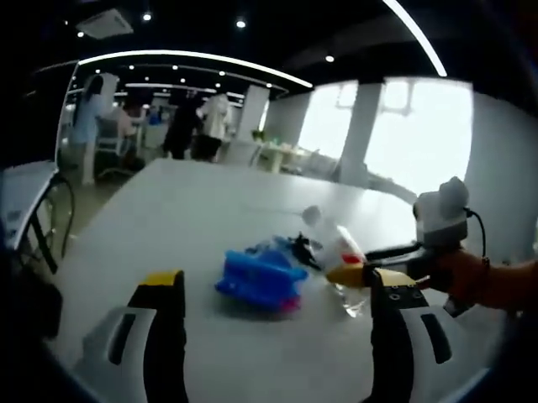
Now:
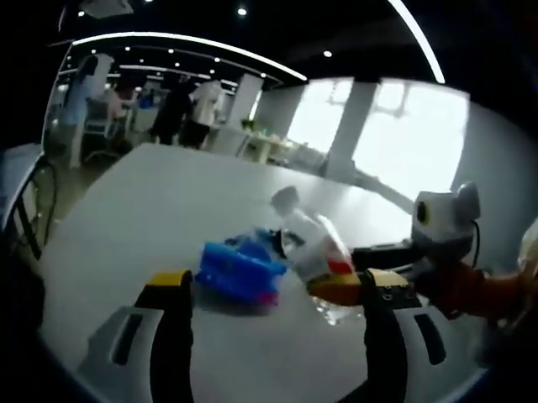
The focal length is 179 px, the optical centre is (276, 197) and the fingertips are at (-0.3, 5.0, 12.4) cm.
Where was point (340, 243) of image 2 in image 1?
[355, 246]
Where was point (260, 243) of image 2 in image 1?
[279, 250]
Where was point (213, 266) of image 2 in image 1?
[236, 275]
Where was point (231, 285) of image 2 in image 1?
[253, 293]
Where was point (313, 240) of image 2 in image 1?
[329, 244]
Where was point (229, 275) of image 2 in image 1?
[252, 283]
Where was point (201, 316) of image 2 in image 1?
[224, 323]
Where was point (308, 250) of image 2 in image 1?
[325, 254]
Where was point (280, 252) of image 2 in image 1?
[301, 259]
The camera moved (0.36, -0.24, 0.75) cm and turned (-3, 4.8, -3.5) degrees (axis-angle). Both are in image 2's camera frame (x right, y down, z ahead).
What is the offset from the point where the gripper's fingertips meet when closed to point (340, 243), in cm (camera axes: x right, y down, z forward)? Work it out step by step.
Same point in image 1: (355, 246)
Lens distortion: small
Corrected for the turn = (355, 246) rotated by (3, -4.8, 3.5) degrees = (334, 239)
Parallax in x = 334 − 340 = -6 px, too small to triangulate
Depth by eye ≈ 16.6 cm
Right of the camera ≈ 6.4 cm
Down from the camera ≈ 4.5 cm
Offset = (right, down, depth) − fingertips = (6.4, 4.5, 16.6) − (-0.3, 5.0, 12.4) = (6.7, -0.5, 4.2) cm
If I closed now, would that point be between the fingertips? no
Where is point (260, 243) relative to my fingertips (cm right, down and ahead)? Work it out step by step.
Same point in image 1: (279, 250)
Lens distortion: small
Corrected for the turn = (279, 250) rotated by (3, -4.8, 3.5) degrees = (261, 240)
Parallax in y = 240 − 243 = -3 px, too small to triangulate
Depth by eye ≈ 37.8 cm
Right of the camera = (x − centre x) × depth / focal length = (260 − 276) × 37.8 / 179 = -3.4 cm
Down from the camera = (y − centre y) × depth / focal length = (243 − 197) × 37.8 / 179 = 9.7 cm
Offset = (right, down, depth) − fingertips = (-3.4, 9.7, 37.8) − (-0.3, 5.0, 12.4) = (-3.1, 4.7, 25.4) cm
If I closed now, would that point be between the fingertips? no
